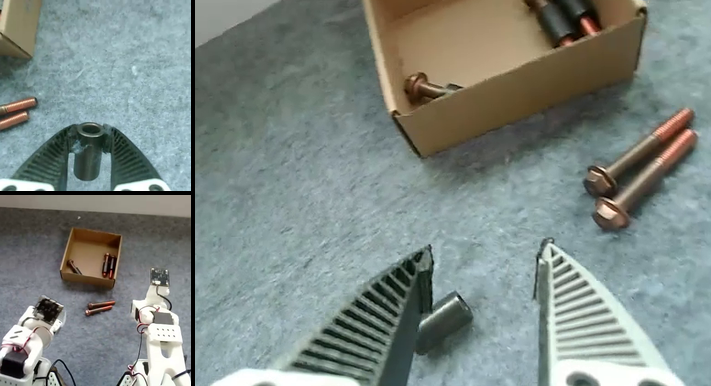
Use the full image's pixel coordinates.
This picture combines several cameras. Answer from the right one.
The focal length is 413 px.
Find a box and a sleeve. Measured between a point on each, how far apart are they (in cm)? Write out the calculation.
Box: at (512, 101), depth ≈ 25.6 cm
Sleeve: at (446, 319), depth ≈ 21.3 cm
Gap across the image ≈ 12.8 cm
Depth gap = 25.6 - 21.3 = 4.3 cm
Straight-line distance = √(gap across the image² + depth gap²) = √(12.8² + 4.3²) = 13.5 cm
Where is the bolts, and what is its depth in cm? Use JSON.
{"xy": [646, 179], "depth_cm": 22.1}
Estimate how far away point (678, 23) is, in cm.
27.1
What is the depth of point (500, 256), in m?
0.235
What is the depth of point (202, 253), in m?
0.300
